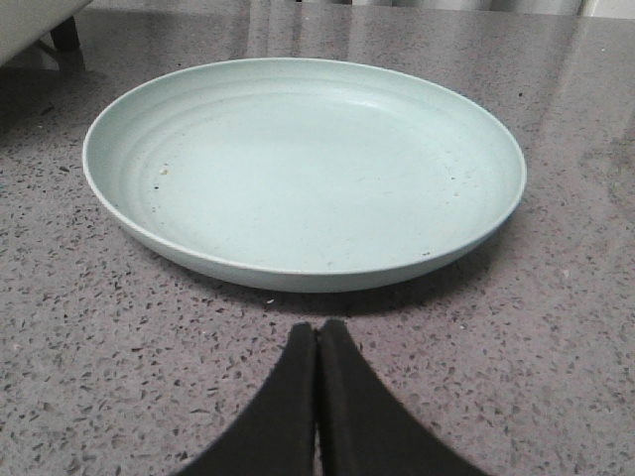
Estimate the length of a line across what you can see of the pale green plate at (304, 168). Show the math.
Physical size ≈ 18.3 cm
Edge pixels: (84, 175), (526, 175)
Apparent size = 526 − 84 = 442 px
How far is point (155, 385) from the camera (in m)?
0.153
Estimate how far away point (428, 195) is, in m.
0.239
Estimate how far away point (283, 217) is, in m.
0.221
